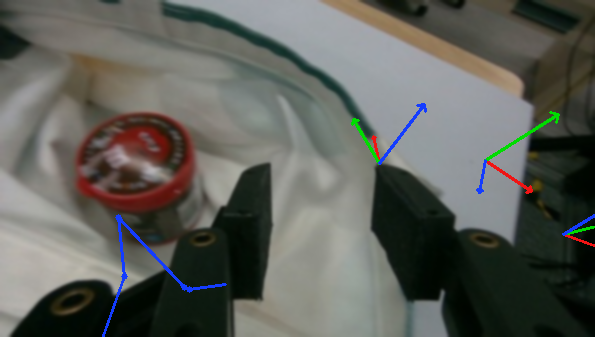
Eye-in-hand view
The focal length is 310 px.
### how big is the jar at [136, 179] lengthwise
approx. 3.6 inches

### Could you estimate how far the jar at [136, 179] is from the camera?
approx. 6.6 inches

